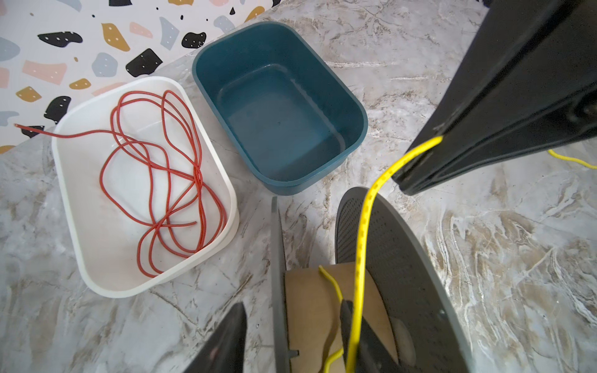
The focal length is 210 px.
> If you stretched a string from point <234, 57> straight to point <198, 158>, how long would it be?
(A) 0.159 meters
(B) 0.099 meters
(A) 0.159 meters
> How much distance separates the camera from point <198, 158>?
(A) 0.882 meters
(B) 0.306 meters
(C) 0.181 meters
(D) 0.520 meters
(B) 0.306 meters
> What distance is point <234, 57> from the camera at?
(A) 0.197 meters
(B) 0.326 meters
(C) 0.120 meters
(B) 0.326 meters
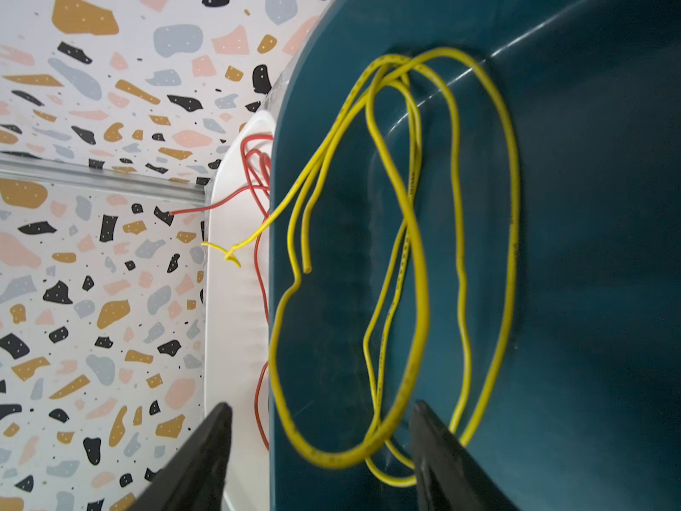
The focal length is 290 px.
> If you stretched a string from point <135, 332> straight to point <616, 184>, how long would it be?
(A) 0.088 meters
(B) 0.353 meters
(C) 0.176 meters
(D) 0.708 meters
(D) 0.708 meters
> How much distance separates the camera from point <534, 313>?
(A) 0.517 meters
(B) 0.239 meters
(C) 0.111 meters
(D) 0.051 meters
(C) 0.111 meters
> What distance is point <163, 425> from the camera at?
(A) 0.120 meters
(B) 0.262 meters
(C) 0.055 meters
(D) 0.573 meters
(D) 0.573 meters
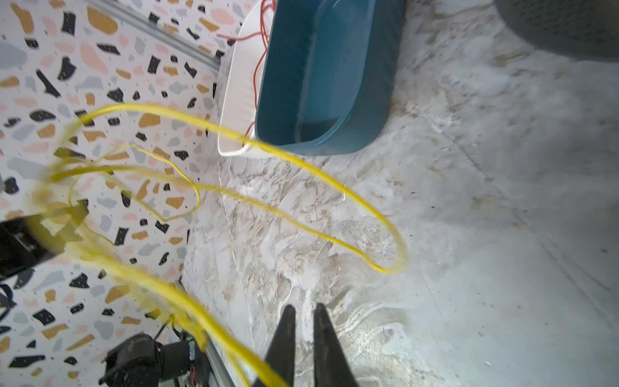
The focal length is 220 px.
> If you stretched a string from point <209, 31> straight to point <548, 95>, how long would it be?
(A) 0.480 meters
(B) 0.776 meters
(B) 0.776 meters
> How much distance separates the camera from point <112, 102>?
(A) 1.228 meters
(B) 0.626 meters
(B) 0.626 meters
> What distance is point <446, 348> from the camera at?
(A) 0.297 meters
(B) 0.150 meters
(B) 0.150 meters
